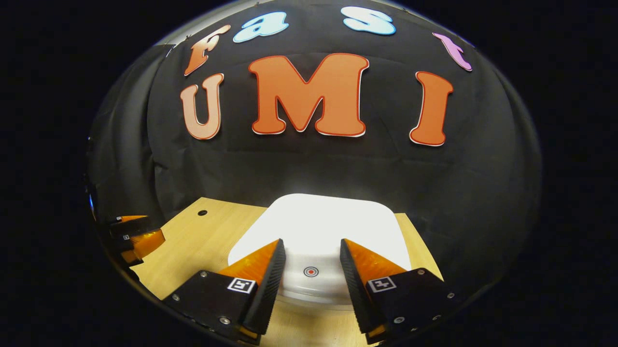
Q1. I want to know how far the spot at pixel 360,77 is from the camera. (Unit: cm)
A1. 31.5 centimeters

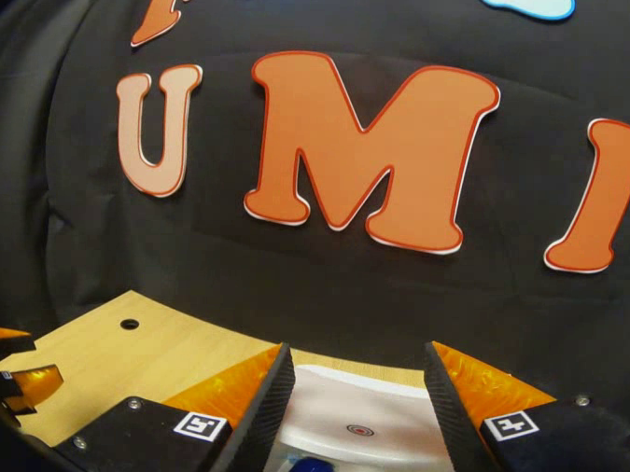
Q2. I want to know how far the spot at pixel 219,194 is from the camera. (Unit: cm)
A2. 50.8 centimeters

